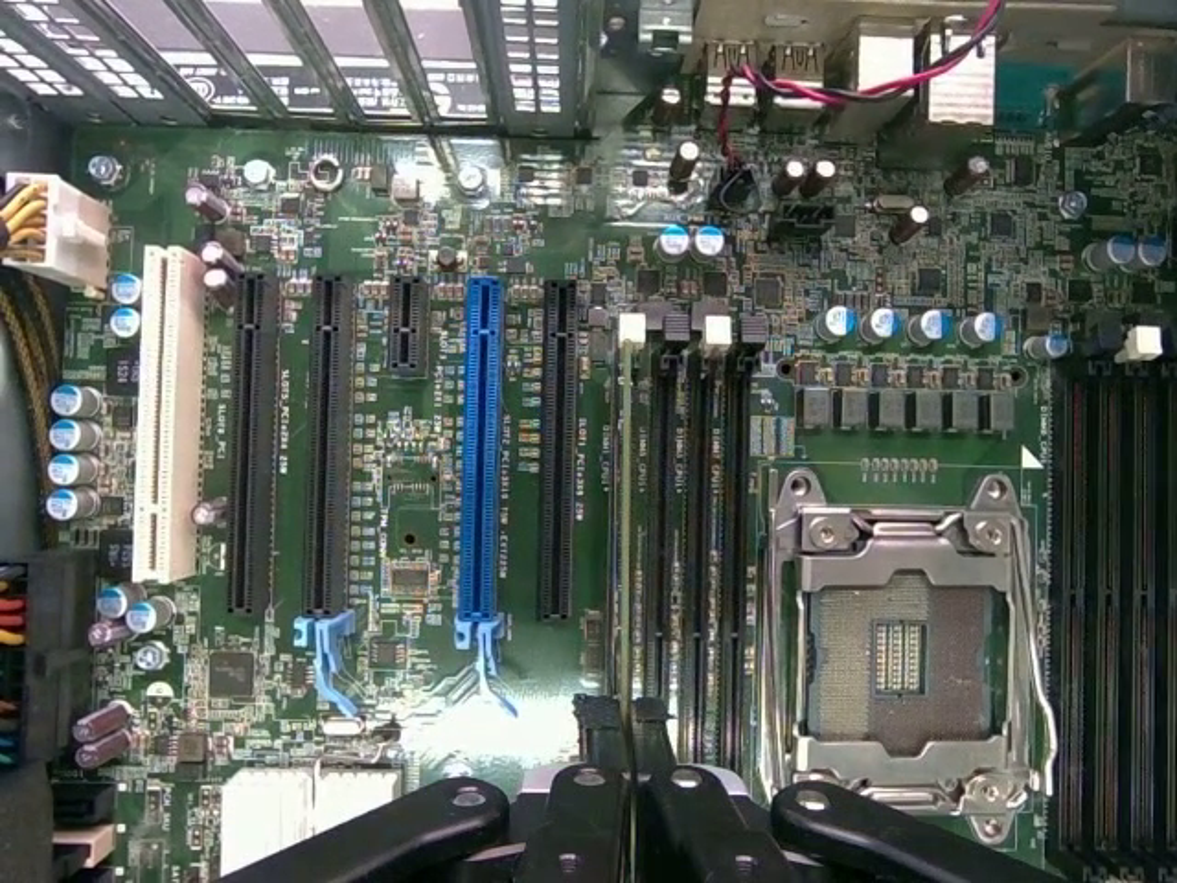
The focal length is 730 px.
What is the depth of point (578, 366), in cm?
19.9
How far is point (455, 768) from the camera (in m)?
0.196
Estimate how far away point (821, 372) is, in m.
0.202
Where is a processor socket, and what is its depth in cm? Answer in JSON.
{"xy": [903, 635], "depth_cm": 19.9}
